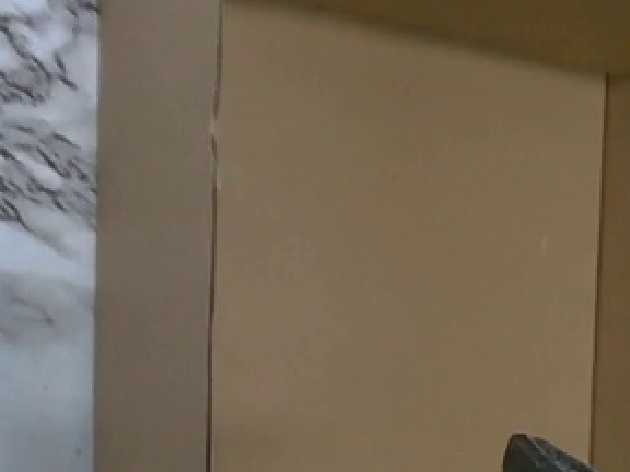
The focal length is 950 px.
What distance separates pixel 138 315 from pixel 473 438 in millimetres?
130

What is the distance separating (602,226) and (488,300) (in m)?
0.058

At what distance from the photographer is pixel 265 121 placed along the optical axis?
240 mm

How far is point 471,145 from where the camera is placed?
0.284 meters

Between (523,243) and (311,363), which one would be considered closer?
(311,363)

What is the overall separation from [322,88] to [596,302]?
0.128 m

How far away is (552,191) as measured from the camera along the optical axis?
306 mm

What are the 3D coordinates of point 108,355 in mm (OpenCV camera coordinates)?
(-46, 27, 206)

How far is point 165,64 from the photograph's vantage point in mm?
187

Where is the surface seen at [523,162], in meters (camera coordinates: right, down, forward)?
(0.063, -0.022, 0.297)

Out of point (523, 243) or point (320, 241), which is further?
point (523, 243)

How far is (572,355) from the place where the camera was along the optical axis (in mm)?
310

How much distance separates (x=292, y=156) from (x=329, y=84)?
2.3 cm

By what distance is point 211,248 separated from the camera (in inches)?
6.72

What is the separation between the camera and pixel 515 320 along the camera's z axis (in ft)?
0.964

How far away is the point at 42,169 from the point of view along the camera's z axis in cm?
20.6

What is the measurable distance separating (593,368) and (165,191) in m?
0.189

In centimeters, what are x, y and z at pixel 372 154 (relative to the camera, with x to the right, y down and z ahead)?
(1.5, -2.1, 26.0)

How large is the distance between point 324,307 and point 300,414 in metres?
0.029

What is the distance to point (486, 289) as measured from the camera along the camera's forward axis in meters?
0.287
